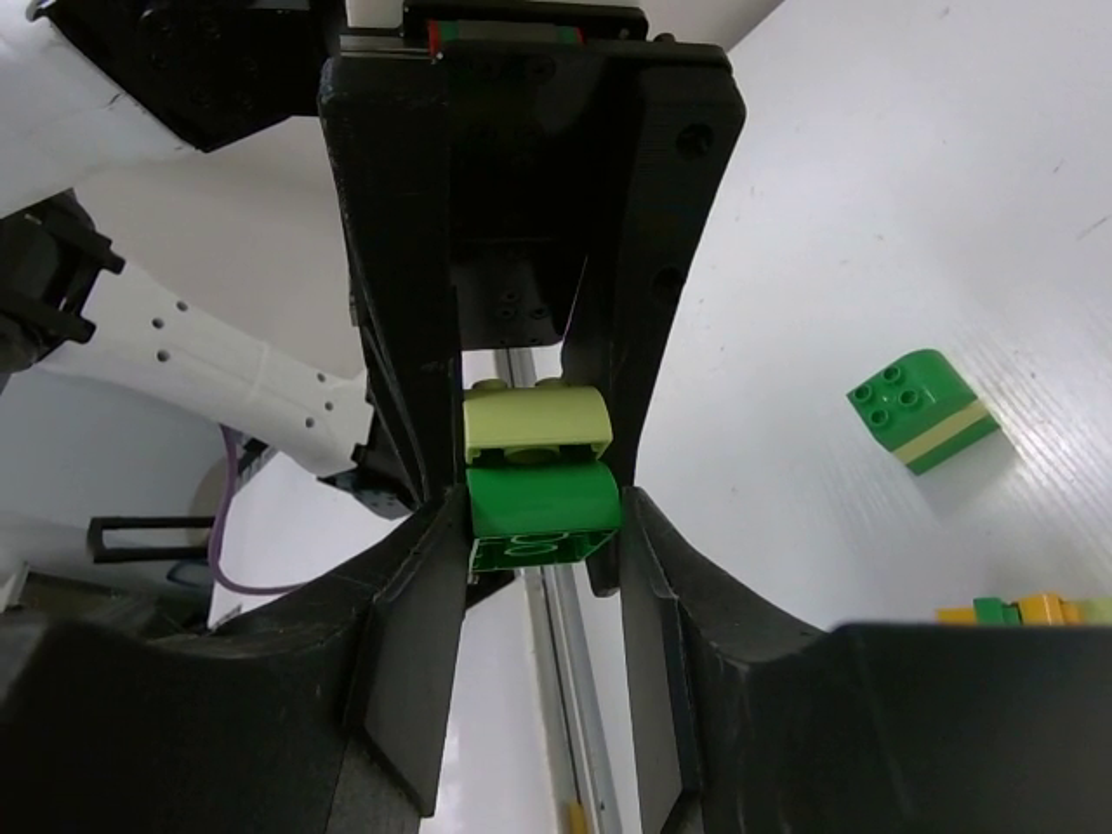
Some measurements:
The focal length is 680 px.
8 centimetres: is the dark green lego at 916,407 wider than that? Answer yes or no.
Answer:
No
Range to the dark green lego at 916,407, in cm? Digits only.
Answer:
32.0
